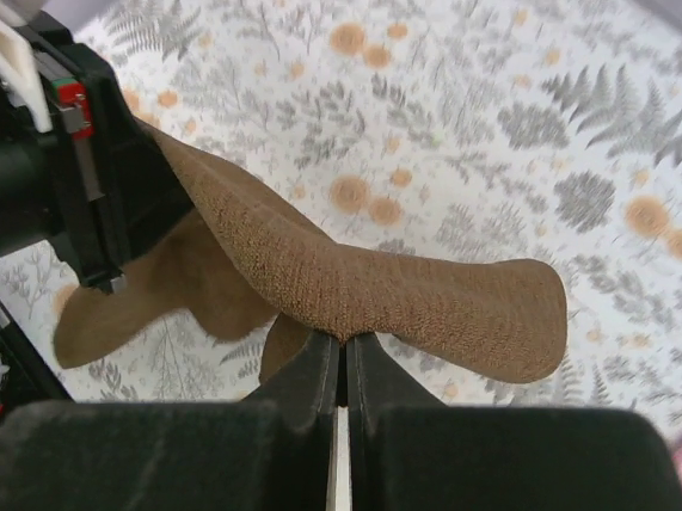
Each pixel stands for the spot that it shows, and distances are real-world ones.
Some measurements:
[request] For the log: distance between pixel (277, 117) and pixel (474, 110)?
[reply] Roughly 8.1 inches.
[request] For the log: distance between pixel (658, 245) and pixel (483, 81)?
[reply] Roughly 9.3 inches.
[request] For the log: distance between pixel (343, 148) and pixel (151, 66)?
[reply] Roughly 9.7 inches.
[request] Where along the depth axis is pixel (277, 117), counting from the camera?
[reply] I'd estimate 19.8 inches.
